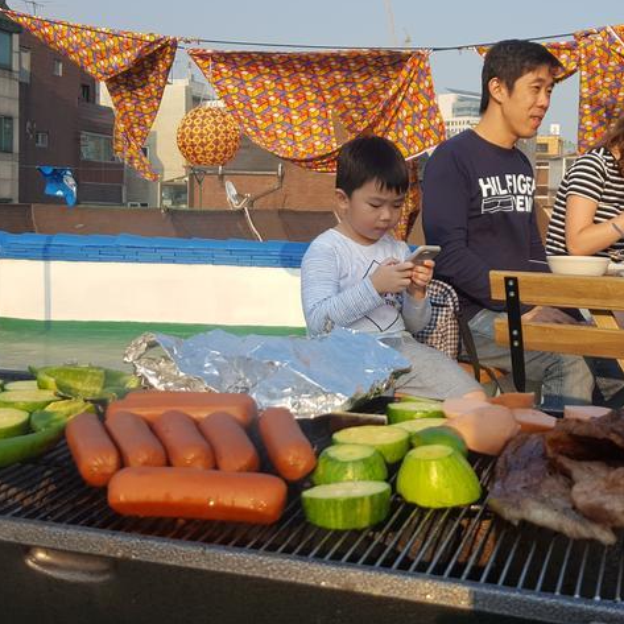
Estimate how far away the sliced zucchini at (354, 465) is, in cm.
187.4
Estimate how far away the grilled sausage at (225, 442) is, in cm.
193.2
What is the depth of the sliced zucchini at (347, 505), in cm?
171.5
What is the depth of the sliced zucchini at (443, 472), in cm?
181.8
